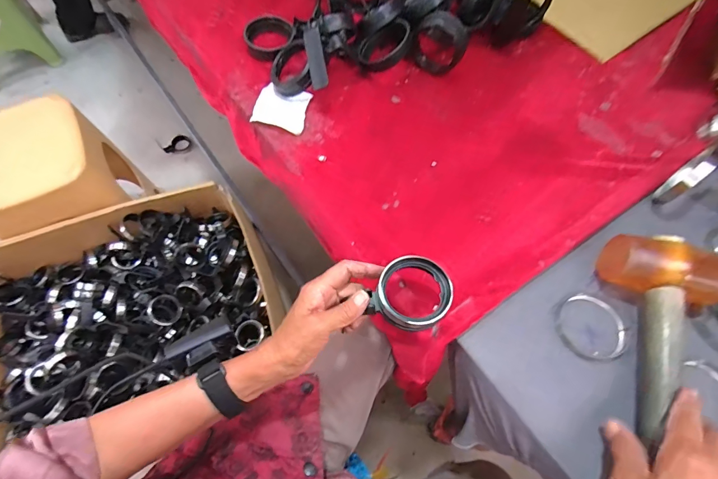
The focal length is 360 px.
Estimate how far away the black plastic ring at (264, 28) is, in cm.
52.3
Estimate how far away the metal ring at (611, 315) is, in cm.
39.0
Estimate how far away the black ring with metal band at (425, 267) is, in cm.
35.8
